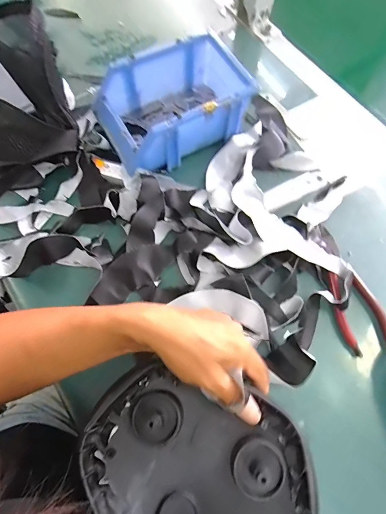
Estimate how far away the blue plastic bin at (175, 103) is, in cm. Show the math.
Edges: (107, 135), (241, 63)
Physical span ≈ 19.1 cm
Apparent span = √((241 − 107)² + (135 − 63)²) = 152 px
Focal length ≈ 310 px
Distance = focal length × physical span / apparent span = 310 × 19.1 / 152 = 39.0 cm
